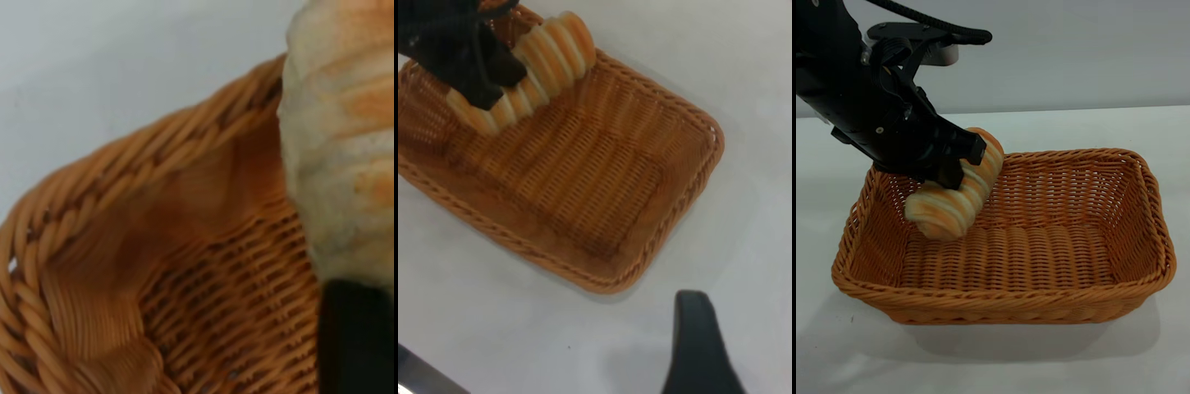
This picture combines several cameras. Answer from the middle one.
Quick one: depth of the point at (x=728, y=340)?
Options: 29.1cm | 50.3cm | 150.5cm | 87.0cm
50.3cm

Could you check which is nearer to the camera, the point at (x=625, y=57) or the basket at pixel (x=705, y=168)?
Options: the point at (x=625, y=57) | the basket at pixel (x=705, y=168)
the basket at pixel (x=705, y=168)

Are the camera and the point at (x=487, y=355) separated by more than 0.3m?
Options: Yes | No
Yes

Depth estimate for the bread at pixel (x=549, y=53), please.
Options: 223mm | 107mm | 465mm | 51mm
465mm

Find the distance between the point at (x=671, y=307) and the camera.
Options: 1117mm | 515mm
515mm

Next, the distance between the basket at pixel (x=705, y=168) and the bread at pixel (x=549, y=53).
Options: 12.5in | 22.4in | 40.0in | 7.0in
7.0in

